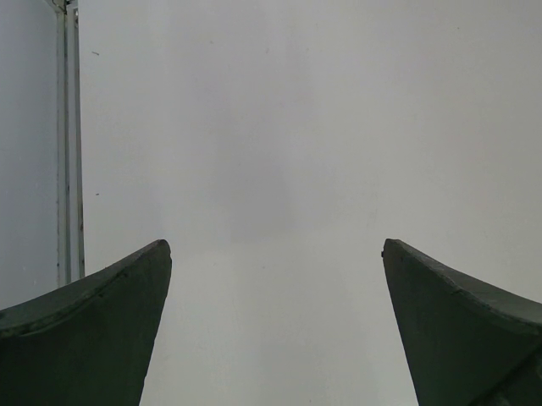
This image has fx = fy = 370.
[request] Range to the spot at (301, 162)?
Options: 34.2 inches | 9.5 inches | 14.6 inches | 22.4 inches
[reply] 14.6 inches
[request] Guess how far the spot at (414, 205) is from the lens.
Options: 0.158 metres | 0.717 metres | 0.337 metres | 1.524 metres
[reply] 0.337 metres
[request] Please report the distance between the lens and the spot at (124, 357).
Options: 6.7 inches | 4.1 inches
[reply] 4.1 inches
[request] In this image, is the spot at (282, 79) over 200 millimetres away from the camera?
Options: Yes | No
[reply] Yes
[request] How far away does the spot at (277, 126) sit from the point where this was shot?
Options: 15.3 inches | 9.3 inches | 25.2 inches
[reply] 15.3 inches
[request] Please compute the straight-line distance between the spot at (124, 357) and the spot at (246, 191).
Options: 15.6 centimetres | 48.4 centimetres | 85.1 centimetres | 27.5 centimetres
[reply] 27.5 centimetres
